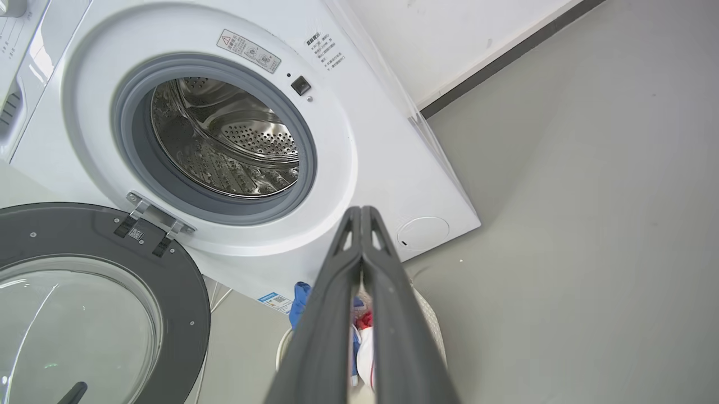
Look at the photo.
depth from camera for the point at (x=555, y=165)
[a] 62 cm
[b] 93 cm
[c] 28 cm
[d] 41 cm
a
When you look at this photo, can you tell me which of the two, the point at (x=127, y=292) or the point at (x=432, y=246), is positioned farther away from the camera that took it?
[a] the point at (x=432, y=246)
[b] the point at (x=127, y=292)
a
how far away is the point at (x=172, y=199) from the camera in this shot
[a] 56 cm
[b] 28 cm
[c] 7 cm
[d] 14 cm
a
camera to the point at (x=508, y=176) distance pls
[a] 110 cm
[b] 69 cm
b
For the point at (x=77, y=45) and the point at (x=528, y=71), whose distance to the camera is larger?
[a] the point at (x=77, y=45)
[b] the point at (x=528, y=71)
b
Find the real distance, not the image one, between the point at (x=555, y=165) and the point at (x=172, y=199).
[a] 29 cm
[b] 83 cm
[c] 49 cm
b
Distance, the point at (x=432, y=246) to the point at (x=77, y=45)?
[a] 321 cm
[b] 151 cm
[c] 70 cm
c
